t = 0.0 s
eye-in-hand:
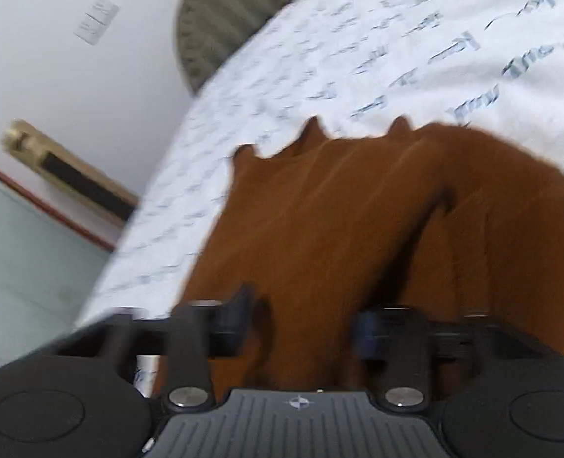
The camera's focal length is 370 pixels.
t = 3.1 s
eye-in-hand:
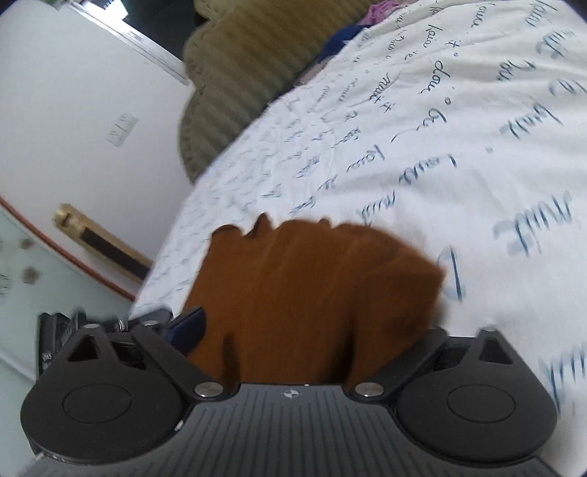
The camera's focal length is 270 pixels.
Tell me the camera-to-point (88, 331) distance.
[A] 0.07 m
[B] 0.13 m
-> A
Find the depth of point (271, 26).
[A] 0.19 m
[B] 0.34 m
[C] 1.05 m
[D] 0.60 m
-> C
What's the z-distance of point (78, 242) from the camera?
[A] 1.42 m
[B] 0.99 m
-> B
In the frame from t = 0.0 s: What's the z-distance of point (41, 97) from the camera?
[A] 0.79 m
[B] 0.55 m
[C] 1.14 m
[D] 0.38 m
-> C
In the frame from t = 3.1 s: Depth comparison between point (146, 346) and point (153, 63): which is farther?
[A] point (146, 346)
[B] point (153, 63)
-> B
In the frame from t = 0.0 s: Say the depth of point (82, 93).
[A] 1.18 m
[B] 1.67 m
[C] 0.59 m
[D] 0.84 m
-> A
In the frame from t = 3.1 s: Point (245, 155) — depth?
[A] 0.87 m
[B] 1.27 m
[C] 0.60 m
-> C
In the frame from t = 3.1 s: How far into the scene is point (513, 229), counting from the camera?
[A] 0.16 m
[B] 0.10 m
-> B
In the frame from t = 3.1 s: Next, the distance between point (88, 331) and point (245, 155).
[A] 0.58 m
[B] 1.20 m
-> A
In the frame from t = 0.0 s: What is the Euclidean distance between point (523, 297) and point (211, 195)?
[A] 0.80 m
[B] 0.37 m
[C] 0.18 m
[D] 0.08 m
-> B
